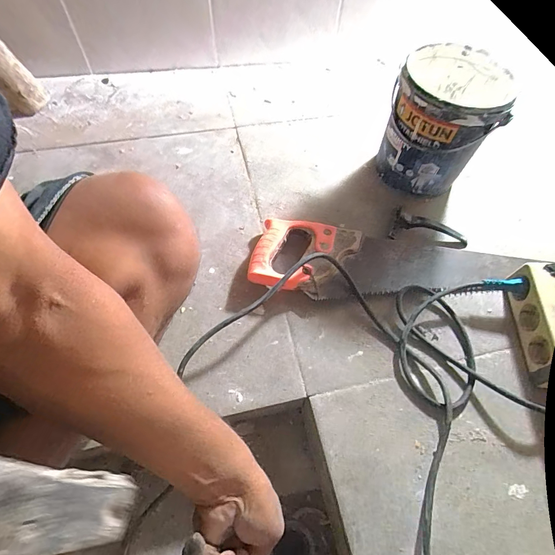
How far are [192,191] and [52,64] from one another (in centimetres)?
44.2

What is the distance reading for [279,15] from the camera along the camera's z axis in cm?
69.3

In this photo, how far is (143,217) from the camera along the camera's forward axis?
0.331 m

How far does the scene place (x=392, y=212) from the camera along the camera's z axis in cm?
58.5

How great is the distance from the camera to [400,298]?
0.496 m

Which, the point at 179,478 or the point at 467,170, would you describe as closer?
the point at 179,478

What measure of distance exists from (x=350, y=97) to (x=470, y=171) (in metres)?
0.534

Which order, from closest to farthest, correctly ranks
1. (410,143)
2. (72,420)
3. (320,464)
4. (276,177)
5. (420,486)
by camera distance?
(72,420) < (420,486) < (320,464) < (410,143) < (276,177)

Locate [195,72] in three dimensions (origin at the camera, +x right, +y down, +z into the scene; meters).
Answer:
(-0.172, -0.429, 0.742)

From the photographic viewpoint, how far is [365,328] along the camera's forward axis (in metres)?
0.480

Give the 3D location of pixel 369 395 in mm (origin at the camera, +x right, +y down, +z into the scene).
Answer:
(114, 146, 440)

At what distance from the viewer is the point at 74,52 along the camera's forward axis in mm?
693

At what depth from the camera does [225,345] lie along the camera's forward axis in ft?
1.518

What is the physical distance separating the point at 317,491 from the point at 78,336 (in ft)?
1.252

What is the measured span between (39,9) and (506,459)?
1.016 meters

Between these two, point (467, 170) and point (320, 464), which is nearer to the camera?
point (320, 464)

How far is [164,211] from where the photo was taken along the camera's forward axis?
1.135 ft

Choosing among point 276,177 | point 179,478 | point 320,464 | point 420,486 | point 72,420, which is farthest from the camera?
point 276,177

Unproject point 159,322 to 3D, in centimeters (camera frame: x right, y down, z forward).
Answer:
(-12.3, 4.7, 36.9)

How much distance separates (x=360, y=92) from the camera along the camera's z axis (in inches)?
38.78

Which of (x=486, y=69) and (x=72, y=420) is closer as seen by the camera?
(x=72, y=420)

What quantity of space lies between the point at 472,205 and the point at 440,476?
20.18 inches

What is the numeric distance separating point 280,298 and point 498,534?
353 millimetres
